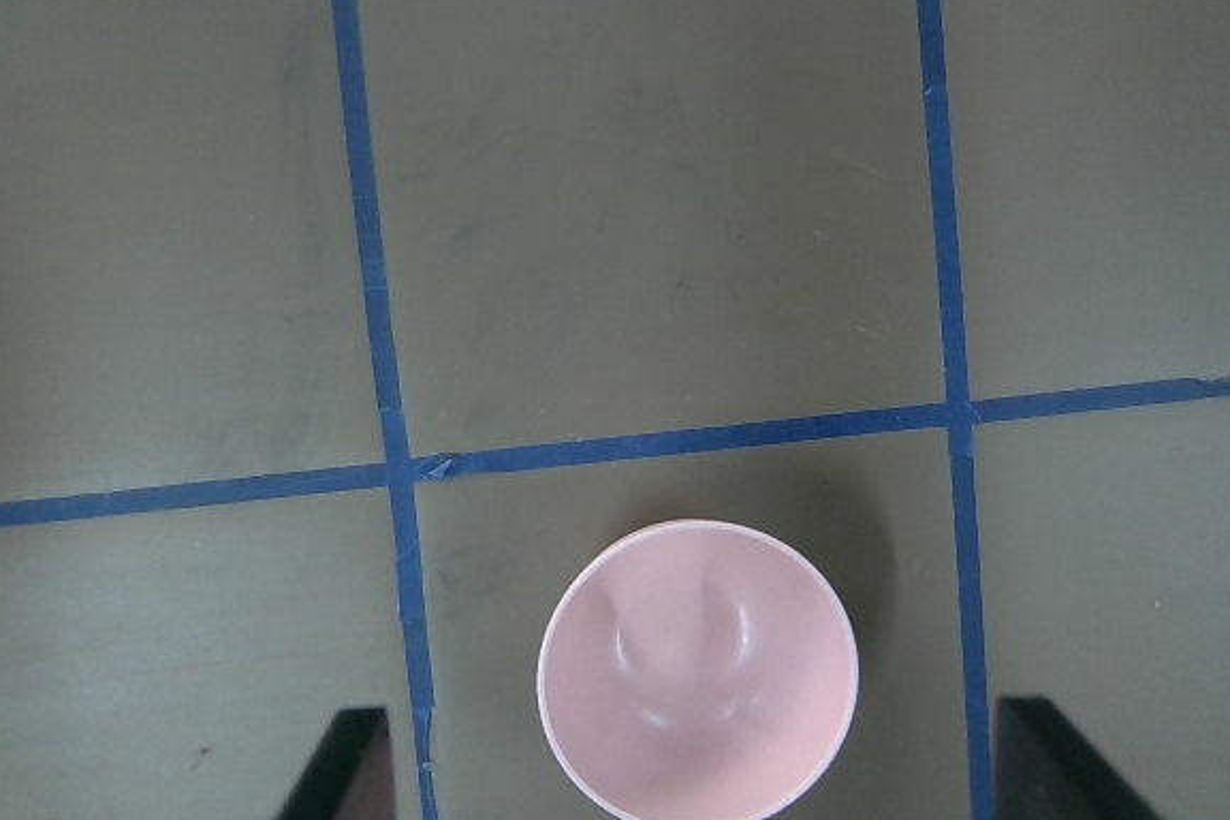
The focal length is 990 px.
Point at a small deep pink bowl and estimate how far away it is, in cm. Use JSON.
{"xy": [697, 663], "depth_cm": 42.0}
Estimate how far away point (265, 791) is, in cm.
41.5
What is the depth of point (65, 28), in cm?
38.4
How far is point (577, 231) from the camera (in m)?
0.402
